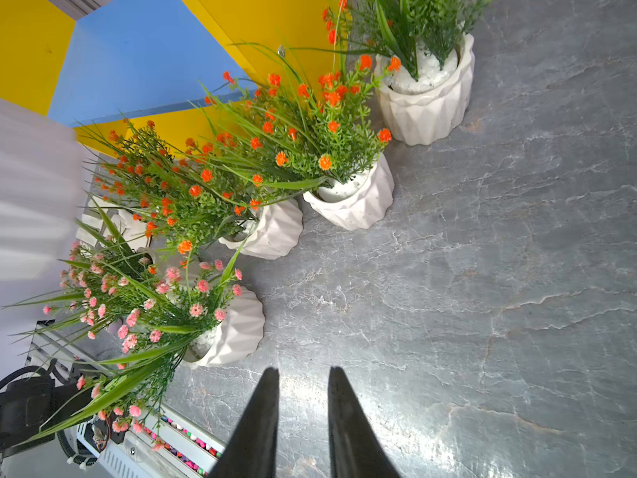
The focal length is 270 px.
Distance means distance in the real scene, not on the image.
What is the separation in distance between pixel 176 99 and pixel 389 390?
369 mm

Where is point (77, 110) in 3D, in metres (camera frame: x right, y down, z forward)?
(-0.374, -0.185, 0.383)

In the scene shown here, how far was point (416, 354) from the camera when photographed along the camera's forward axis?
281mm

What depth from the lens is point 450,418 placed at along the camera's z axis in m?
0.26

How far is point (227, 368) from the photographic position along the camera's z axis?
1.198 feet

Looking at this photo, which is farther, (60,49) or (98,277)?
(60,49)

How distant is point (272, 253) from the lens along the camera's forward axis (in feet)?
1.09

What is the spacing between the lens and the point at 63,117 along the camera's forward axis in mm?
400

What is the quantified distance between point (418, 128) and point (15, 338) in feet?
2.85

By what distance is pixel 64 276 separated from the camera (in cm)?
31.1

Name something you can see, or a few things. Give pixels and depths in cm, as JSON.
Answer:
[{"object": "orange plants", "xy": [351, 199], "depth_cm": 25.0}]

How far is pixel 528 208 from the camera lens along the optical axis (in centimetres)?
26.6

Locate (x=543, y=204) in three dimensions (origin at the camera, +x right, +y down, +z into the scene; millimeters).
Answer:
(207, -30, 262)

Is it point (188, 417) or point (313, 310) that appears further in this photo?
point (188, 417)

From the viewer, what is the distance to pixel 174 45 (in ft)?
0.98

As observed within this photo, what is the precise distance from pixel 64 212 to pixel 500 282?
2.698ft

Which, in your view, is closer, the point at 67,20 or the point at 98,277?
the point at 98,277

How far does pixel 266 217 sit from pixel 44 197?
1.977 ft
